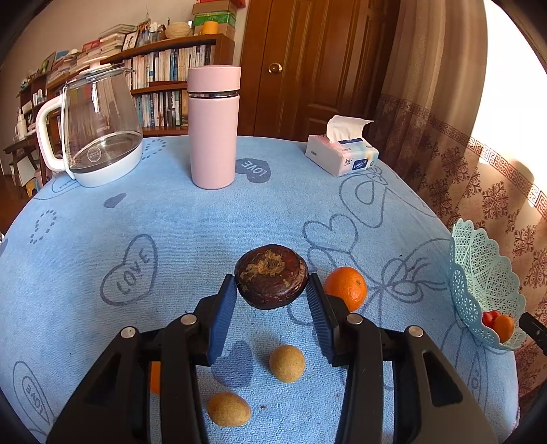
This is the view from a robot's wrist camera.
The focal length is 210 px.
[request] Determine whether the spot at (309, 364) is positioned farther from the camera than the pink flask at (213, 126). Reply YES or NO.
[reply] NO
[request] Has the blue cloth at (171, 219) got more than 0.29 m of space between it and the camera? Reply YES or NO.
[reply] NO
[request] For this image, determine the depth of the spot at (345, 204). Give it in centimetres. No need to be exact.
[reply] 29 cm from the camera.
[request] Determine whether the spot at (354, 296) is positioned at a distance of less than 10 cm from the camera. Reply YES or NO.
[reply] NO
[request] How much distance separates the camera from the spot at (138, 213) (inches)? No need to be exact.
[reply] I'd say 8 in.
